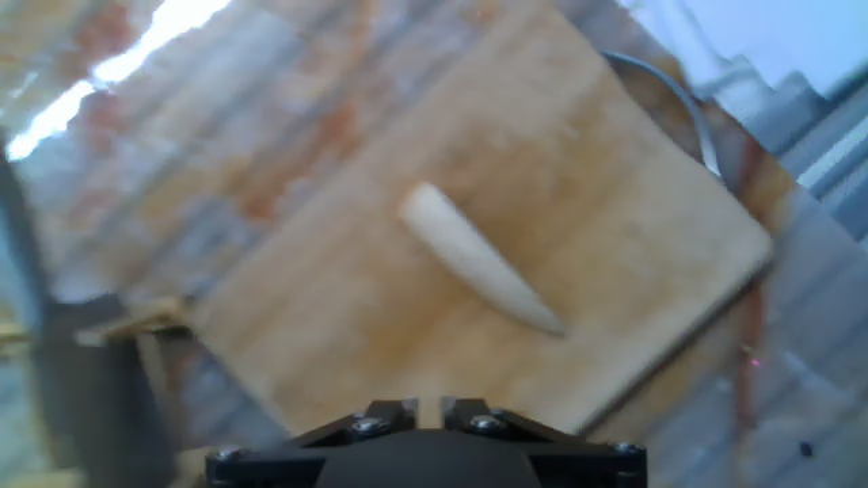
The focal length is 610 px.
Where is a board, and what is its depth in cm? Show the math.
Pixel: (339, 320)
Edges: (358, 153), (598, 409)
Apparent size = sqrt((598 - 358)**2 + (409 - 153)**2) = 351 px
Real size ~ 24.9 cm
Distance from the camera = focal length * real size / apparent size = 610 * 24.9 / 351 = 43.3 cm
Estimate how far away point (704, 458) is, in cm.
44.2
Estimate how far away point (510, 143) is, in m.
0.427
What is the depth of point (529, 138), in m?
0.426
